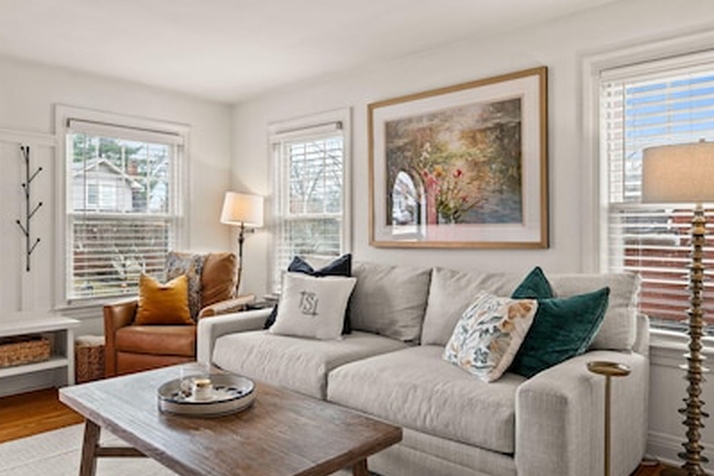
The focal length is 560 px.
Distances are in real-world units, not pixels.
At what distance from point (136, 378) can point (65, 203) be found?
88.2 inches

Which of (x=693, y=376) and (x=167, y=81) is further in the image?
(x=167, y=81)

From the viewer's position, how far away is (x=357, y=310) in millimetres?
3611

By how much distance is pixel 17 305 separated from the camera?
390 centimetres

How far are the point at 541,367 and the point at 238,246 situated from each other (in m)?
3.44

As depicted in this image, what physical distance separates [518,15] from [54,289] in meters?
3.70

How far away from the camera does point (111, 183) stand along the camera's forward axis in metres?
4.48

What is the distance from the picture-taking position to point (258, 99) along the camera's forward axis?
16.6 feet

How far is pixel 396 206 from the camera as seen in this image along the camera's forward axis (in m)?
4.02

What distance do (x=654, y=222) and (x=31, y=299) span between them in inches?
160

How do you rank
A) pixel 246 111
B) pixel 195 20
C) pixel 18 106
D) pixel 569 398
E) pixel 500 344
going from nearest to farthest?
pixel 569 398
pixel 500 344
pixel 195 20
pixel 18 106
pixel 246 111

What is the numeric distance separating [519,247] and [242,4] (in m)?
2.11

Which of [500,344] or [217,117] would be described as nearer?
[500,344]

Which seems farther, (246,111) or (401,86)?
(246,111)

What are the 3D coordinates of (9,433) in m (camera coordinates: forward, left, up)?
(3.10, 1.99, -1.12)

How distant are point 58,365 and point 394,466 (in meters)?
2.61

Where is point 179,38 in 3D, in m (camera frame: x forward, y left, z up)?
(3.52, 1.14, 1.28)

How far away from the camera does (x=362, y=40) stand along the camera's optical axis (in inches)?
143

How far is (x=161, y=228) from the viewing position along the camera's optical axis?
4828mm

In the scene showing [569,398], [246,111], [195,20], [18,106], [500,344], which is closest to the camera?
[569,398]

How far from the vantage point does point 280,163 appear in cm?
489

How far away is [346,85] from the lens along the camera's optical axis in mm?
4344

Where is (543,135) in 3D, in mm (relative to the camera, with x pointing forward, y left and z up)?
(3303, -1061, 592)
